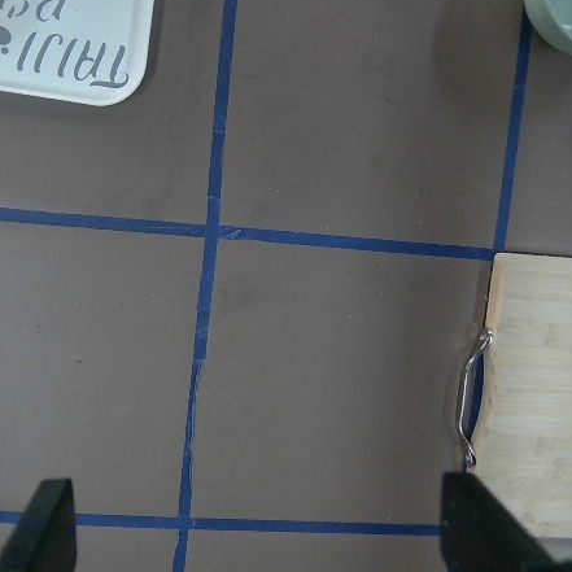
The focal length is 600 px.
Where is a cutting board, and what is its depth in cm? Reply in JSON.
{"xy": [548, 433], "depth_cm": 50.3}
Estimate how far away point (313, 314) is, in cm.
48.2
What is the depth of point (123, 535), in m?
0.487
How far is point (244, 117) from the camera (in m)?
0.460
